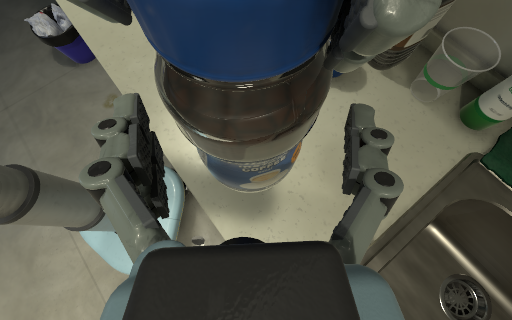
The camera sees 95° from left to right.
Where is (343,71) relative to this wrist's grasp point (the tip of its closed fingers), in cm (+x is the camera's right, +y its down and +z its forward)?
(3.4, -0.7, -6.2)

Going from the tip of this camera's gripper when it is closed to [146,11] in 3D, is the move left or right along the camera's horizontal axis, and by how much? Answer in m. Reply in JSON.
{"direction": "left", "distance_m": 0.021}

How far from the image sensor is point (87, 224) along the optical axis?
2.510ft

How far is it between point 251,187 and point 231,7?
0.134 meters

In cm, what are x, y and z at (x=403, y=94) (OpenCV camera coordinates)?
(31.6, -14.0, 50.1)

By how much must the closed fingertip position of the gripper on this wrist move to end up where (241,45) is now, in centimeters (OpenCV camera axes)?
(0.0, -0.3, -8.9)

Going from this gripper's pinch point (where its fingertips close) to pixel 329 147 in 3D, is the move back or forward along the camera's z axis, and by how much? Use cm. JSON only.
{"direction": "forward", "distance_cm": 32.5}

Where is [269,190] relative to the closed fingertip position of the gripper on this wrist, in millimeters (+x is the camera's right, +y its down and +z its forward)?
(30, 82, 301)

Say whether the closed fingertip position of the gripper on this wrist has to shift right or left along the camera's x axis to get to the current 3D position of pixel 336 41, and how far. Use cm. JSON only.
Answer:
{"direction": "right", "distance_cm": 2.7}

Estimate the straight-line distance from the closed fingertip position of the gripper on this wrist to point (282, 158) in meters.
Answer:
0.031

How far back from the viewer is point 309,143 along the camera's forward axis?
472 millimetres

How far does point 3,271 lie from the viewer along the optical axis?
4.123 feet

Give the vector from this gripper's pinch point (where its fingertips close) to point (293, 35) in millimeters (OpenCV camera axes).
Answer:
(13, -6, -87)

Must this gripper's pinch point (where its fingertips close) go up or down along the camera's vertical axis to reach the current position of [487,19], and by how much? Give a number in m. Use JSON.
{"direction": "up", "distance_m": 0.234}

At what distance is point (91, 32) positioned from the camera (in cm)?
57.8

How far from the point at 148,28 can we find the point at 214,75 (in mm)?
20

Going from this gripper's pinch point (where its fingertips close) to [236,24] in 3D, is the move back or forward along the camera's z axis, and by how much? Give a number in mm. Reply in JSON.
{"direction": "back", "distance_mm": 95}

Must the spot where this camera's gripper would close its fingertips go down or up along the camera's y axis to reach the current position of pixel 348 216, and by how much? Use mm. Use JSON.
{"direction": "down", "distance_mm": 44}

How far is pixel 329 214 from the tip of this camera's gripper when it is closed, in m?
0.340

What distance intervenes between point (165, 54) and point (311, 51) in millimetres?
42
